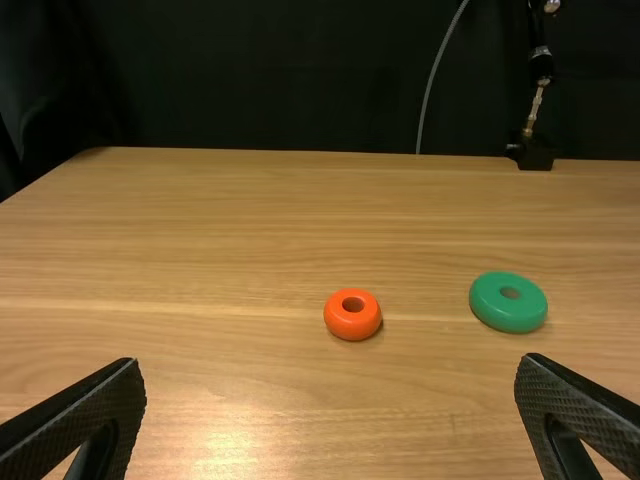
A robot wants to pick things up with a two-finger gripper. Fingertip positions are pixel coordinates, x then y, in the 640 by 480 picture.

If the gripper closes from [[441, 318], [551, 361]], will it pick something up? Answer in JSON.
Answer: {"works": false, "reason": "misses"}

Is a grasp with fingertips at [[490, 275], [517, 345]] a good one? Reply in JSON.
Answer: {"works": true}

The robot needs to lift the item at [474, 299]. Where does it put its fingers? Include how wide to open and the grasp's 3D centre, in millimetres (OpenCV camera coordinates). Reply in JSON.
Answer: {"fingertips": [[456, 289], [558, 326]], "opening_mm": 79, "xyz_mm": [146, 56, 314]}

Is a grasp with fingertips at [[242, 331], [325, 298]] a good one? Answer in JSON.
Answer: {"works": false, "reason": "misses"}

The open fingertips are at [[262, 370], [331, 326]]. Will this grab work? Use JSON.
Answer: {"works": false, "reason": "finger_hits_object"}

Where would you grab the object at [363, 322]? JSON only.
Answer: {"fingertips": [[310, 318], [393, 325]]}

